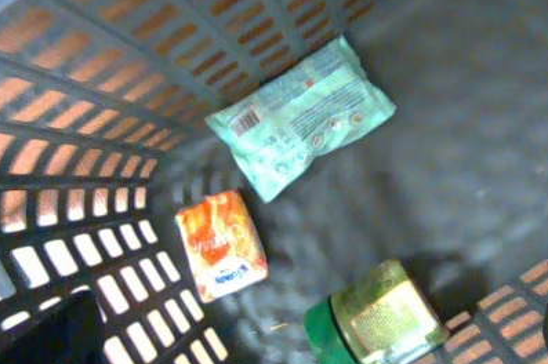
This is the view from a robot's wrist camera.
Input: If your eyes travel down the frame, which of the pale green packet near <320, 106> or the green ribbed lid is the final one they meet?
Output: The green ribbed lid.
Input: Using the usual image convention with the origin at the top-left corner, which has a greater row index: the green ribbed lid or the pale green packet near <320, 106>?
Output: The green ribbed lid.
